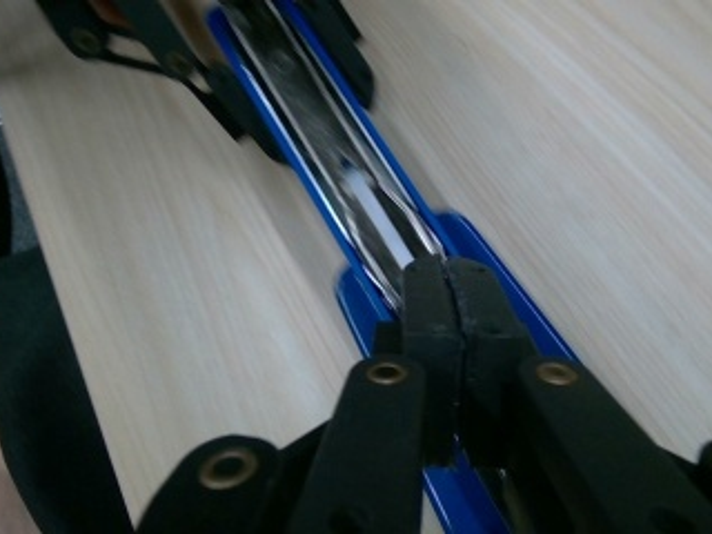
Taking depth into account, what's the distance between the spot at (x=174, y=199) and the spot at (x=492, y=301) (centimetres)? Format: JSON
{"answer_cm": 14.7}
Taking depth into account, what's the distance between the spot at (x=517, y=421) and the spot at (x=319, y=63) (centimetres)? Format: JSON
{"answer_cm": 12.9}
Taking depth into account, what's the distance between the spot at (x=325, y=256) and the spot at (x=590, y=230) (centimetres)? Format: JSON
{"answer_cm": 8.9}
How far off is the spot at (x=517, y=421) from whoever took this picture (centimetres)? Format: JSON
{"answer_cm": 6.9}
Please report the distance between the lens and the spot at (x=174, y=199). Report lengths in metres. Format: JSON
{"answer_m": 0.194}
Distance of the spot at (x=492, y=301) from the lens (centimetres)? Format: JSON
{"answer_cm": 8.6}
